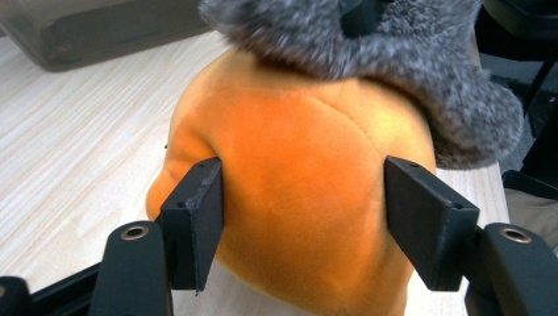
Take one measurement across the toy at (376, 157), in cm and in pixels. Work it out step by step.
True size ≈ 12.5 cm
Opposite edges: (166, 157), (498, 157)
Apparent size = 498 - 166 = 332 px
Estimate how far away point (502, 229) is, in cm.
6.0
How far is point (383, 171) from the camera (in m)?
0.085
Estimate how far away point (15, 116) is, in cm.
23.9
